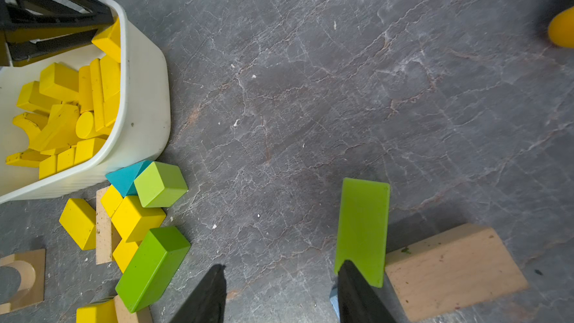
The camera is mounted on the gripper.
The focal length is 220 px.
> For someone facing the lens head-on, which arm, right or left, could reach the outer yellow cube @ (95, 320) without crossing their body?
[a] left
[b] right
[b] right
> Which half of the photo would a careless crop have to discard to lose the teal block @ (127, 176), left or right?
[a] right
[b] left
[b] left
> If the camera had to face the outer yellow cube @ (95, 320) squarely, which way would it rotate, right or left?
[a] left
[b] right
[a] left
